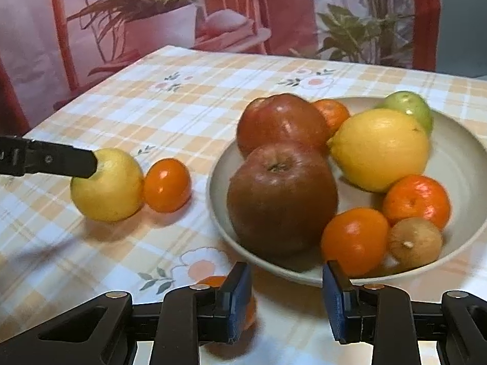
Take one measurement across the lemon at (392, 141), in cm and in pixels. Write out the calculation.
Real size ≈ 5.7 cm
Opposite edges: (339, 167), (421, 127)
Apparent size = √((421 - 339)² + (167 - 127)²) = 91 px
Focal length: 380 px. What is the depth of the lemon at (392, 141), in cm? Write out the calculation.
Depth = focal length × real size / apparent size = 380 × 5.7 / 91 = 23.8 cm
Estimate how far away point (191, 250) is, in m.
0.24
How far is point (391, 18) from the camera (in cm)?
86.3
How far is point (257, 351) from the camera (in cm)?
18.1
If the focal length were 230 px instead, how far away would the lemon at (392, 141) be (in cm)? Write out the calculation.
Depth = focal length × real size / apparent size = 230 × 5.7 / 91 = 14.4 cm
